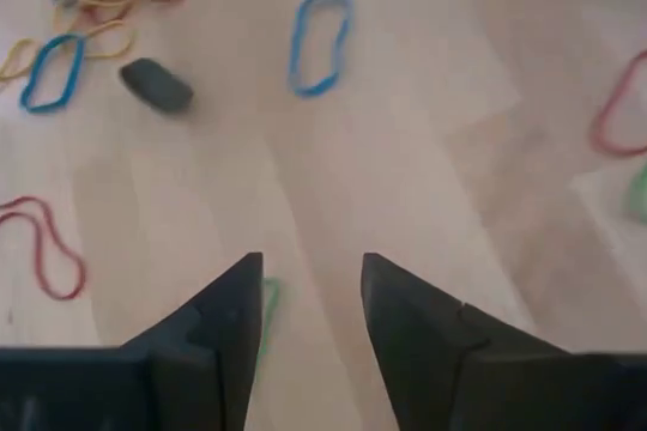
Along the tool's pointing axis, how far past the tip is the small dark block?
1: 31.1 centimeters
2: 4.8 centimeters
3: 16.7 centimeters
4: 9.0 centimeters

3: 16.7 centimeters

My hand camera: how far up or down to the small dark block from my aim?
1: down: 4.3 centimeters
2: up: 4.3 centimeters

2: up: 4.3 centimeters

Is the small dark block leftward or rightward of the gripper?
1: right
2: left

2: left

